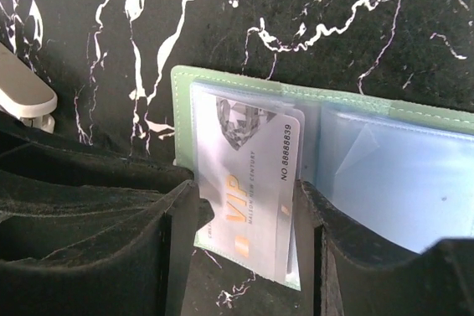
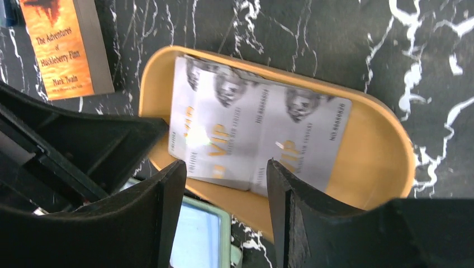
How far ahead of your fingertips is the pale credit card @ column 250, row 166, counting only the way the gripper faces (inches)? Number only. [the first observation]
0.6
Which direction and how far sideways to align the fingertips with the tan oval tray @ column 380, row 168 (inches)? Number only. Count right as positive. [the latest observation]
4.0
